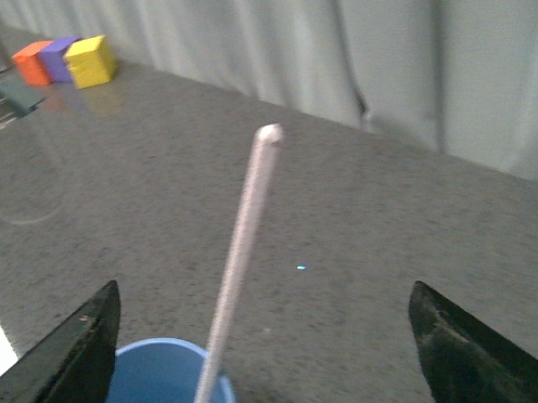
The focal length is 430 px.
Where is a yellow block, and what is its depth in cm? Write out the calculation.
Pixel: (89, 60)
Endpoints: (82, 40), (99, 83)
Size in the image = √((99 - 82)² + (83 - 40)²) = 46 px
Physical size ≈ 7.7 cm
Depth = focal length · physical size / size in the image = 430 · 7.7 / 46 = 72.0 cm
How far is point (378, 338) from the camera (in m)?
0.282
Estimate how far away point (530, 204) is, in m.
0.331
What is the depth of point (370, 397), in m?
0.255
